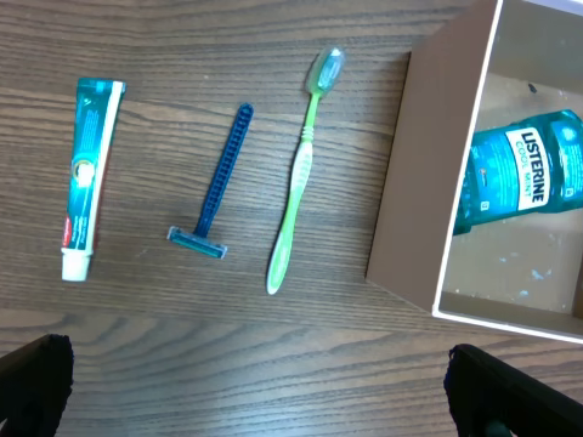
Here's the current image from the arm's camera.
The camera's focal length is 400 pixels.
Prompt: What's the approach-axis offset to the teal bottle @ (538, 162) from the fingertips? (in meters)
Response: 0.197 meters

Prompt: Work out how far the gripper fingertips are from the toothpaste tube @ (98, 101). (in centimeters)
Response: 24.5 centimeters

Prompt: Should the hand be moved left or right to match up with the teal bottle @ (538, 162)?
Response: right

